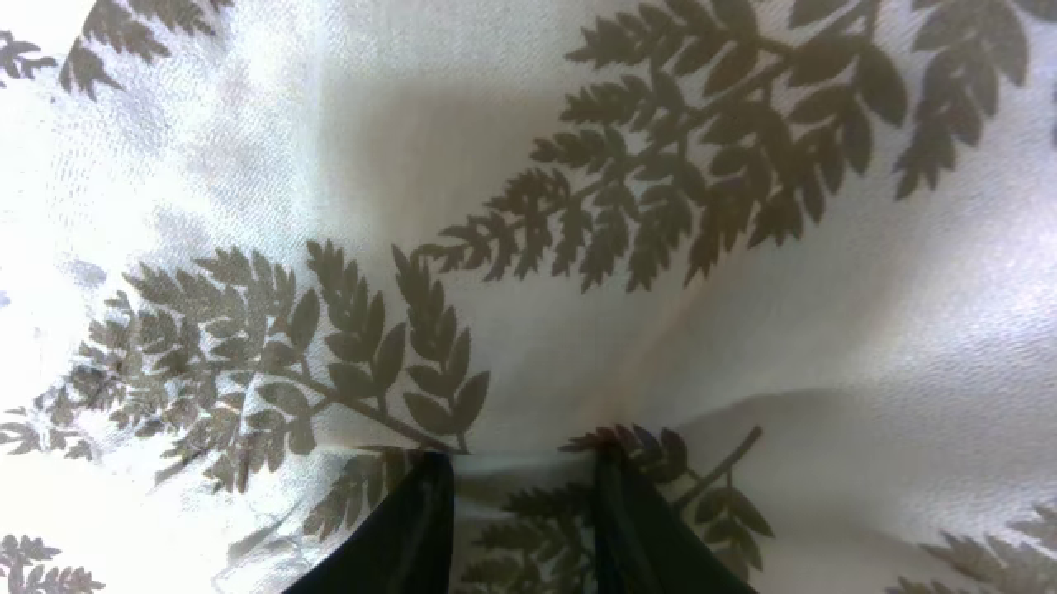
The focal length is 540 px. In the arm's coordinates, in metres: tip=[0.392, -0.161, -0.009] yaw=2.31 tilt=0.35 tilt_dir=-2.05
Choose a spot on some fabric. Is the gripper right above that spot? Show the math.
Fabric: pixel (516, 231)
Spot straight below the gripper: (522, 491)
Gap right in the image ≈ 0.001 m
Gap up in the image ≈ 0.045 m
Image right, in the arm's axes = (cos(yaw), sin(yaw)) = (cos(2.31), sin(2.31)) = (-0.674, 0.739)
Image up, in the arm's axes = (-sin(yaw), cos(yaw)) = (-0.739, -0.674)
Move = gap right × image right + gap up × image up = 0.001 × (-0.674, 0.739) + 0.045 × (-0.739, -0.674) = (-0.034, -0.030) m
New position = tip + move = (0.392, -0.161) + (-0.034, -0.030) = (0.358, -0.191) m
Distance to move = √((-0.034)² + (-0.030)²) = 0.045 m
Lined up (within 0.02 m)? 0.045 ≥ 0.02, so no
